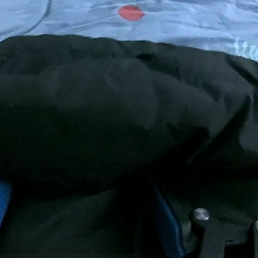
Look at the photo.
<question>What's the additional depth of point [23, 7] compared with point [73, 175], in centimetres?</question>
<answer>27.3</answer>
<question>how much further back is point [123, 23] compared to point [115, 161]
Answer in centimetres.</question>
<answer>22.6</answer>
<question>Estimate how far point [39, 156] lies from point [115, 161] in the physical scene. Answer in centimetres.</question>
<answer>3.0</answer>
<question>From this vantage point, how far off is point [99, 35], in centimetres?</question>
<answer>30.6</answer>
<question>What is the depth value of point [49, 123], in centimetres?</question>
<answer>8.2</answer>
